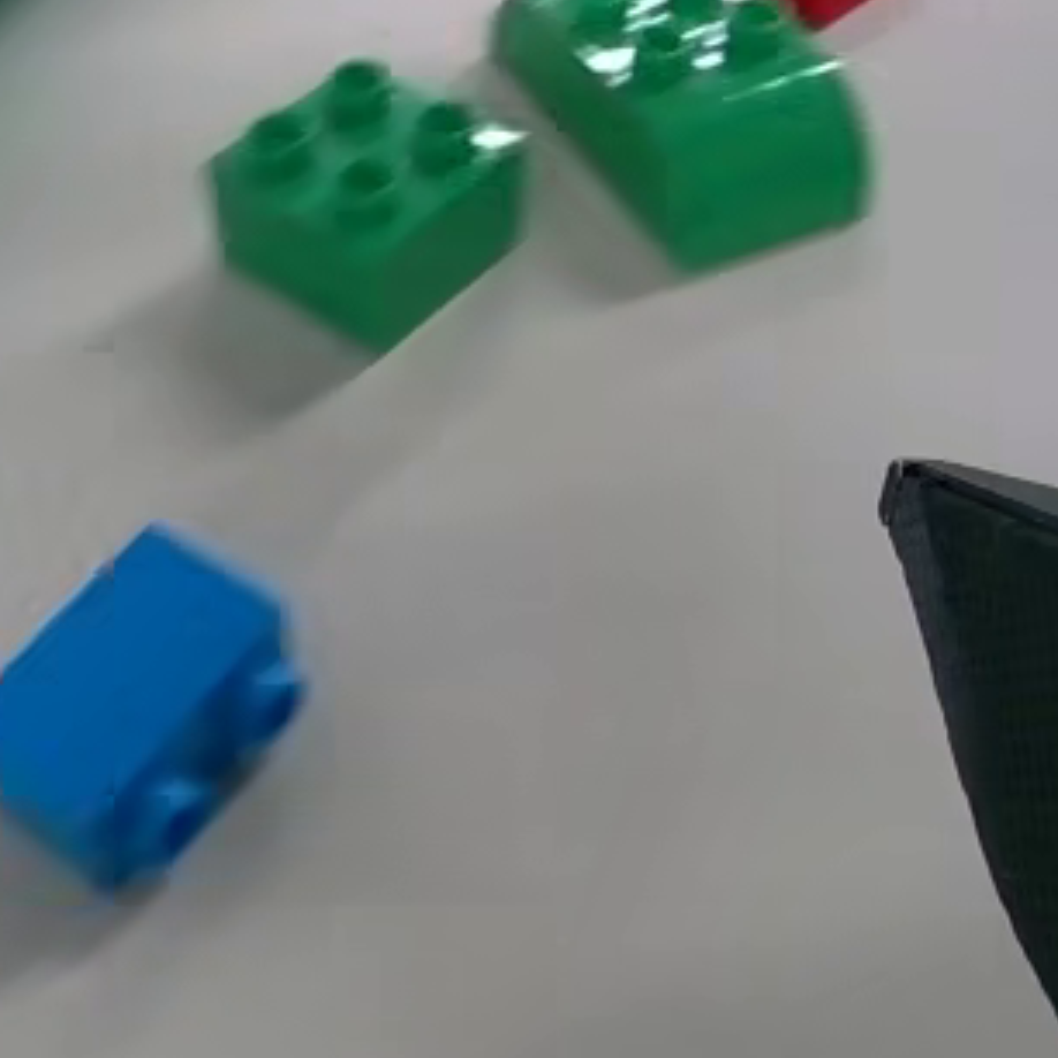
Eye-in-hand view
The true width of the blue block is 3.3 centimeters.
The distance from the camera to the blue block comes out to 13.5 centimeters.
